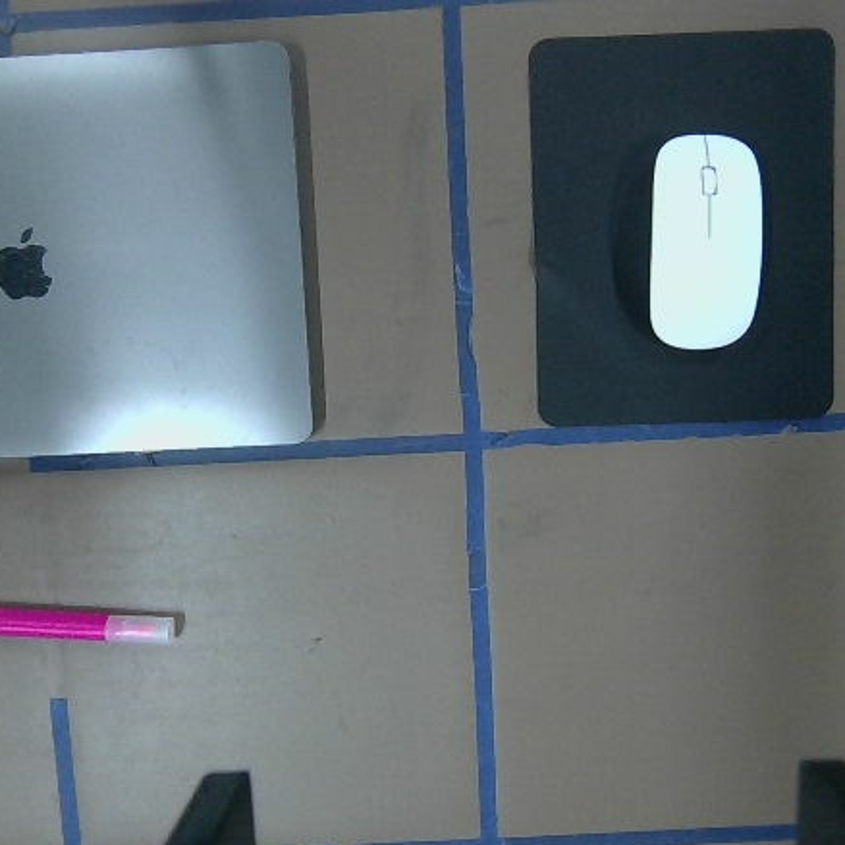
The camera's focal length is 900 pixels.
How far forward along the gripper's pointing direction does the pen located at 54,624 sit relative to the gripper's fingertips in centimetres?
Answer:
34.3
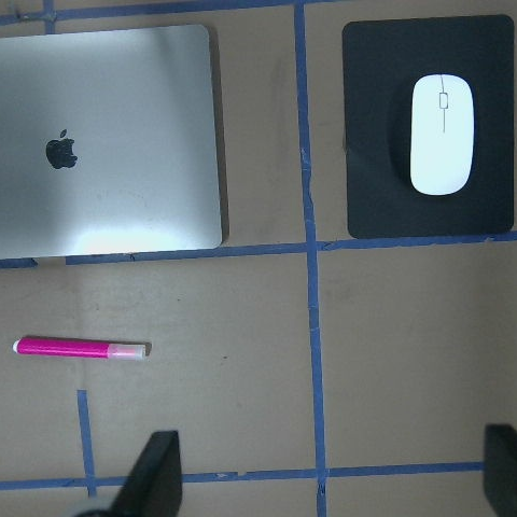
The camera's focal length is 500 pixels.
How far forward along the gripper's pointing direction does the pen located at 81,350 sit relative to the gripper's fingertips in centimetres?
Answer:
34.6
